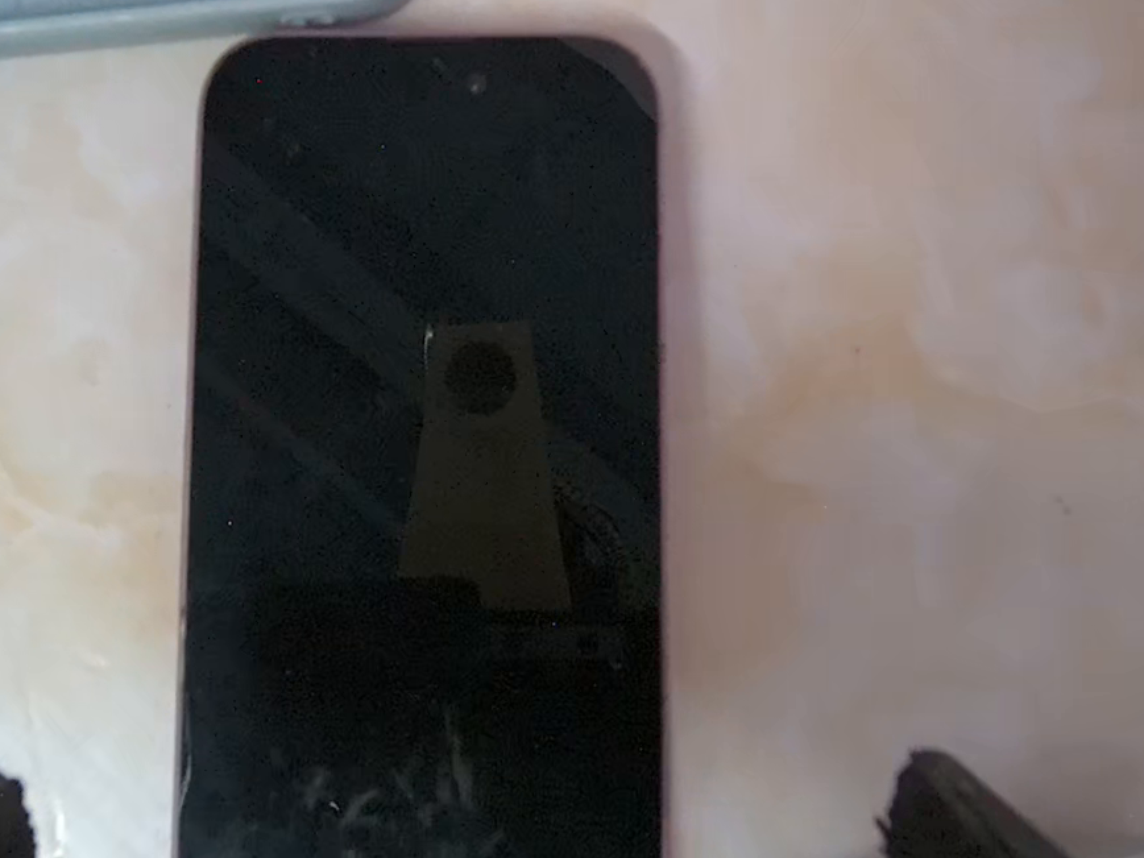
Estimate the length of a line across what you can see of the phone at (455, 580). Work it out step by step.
Real size: about 6.9 cm
Edges: (185, 580), (659, 580)
Apparent size = 659 - 185 = 474 px
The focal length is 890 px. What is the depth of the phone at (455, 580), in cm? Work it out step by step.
Depth = focal length * real size / apparent size = 890 * 6.9 / 474 = 13.0 cm
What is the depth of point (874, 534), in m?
0.14
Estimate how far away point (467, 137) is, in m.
0.14
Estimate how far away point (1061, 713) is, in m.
0.14
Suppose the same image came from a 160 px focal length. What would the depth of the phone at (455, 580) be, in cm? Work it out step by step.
Depth = focal length * real size / apparent size = 160 * 6.9 / 474 = 2.3 cm
